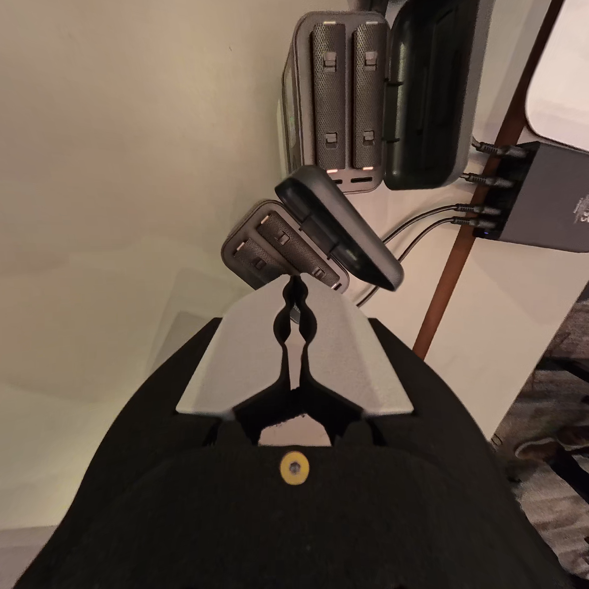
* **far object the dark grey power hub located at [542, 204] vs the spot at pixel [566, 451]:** spot at pixel [566, 451]
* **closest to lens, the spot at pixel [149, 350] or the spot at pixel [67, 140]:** spot at pixel [67, 140]
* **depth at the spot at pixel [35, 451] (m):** 0.223
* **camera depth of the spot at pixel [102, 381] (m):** 0.209
